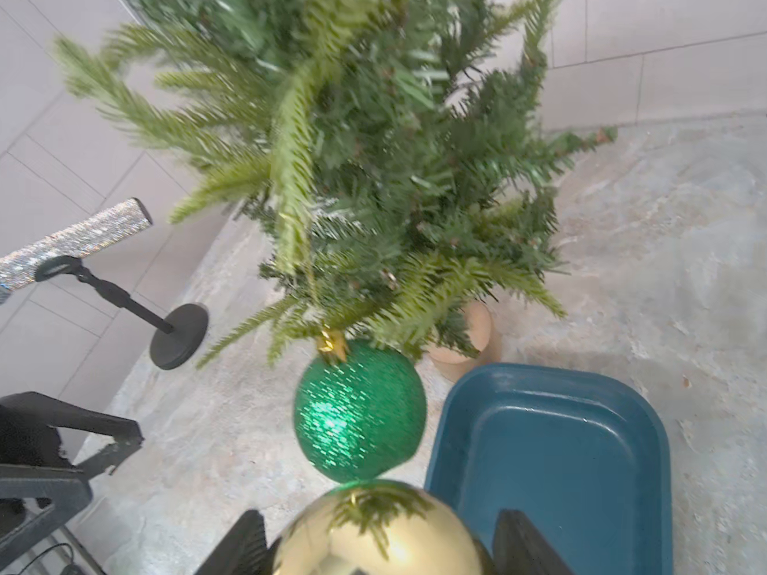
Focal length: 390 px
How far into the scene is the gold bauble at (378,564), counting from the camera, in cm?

7.5 centimetres.

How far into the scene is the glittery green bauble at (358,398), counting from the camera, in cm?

14.6 centimetres.

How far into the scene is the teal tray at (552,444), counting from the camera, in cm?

35.8 centimetres.

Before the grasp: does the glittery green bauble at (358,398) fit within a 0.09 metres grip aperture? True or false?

True.

